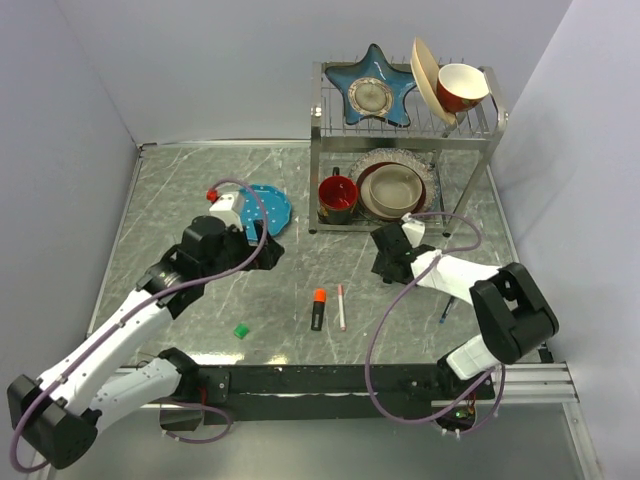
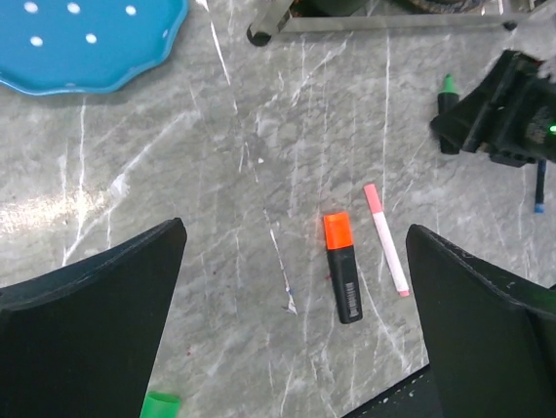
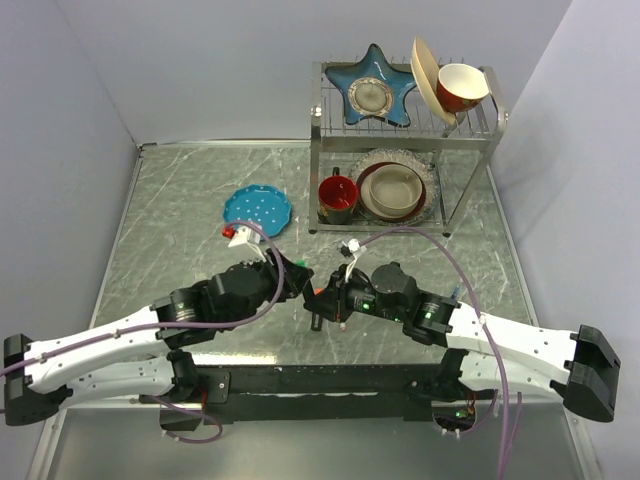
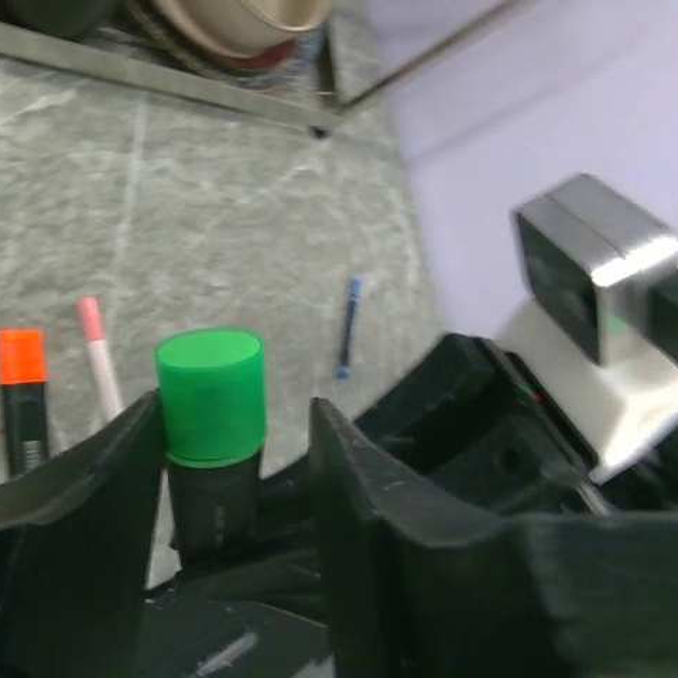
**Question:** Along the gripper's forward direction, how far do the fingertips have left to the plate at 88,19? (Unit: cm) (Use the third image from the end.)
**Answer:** about 21.4 centimetres

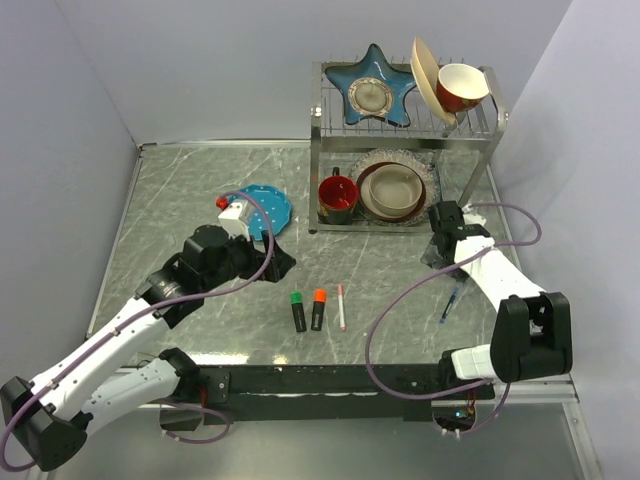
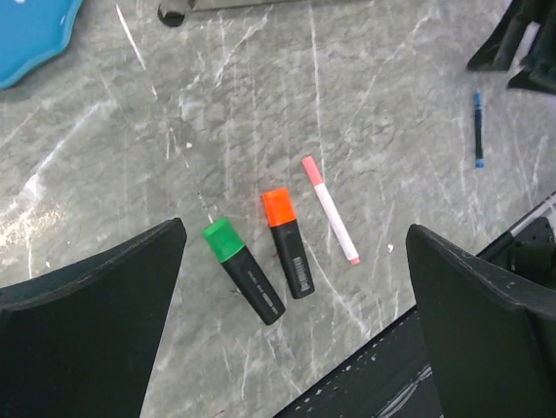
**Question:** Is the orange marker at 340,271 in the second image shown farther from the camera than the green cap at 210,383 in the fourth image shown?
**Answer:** yep

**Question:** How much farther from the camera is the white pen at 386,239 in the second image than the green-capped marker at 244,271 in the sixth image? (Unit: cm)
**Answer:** 6.4 centimetres

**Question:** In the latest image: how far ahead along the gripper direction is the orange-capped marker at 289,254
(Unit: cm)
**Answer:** about 9.8 centimetres

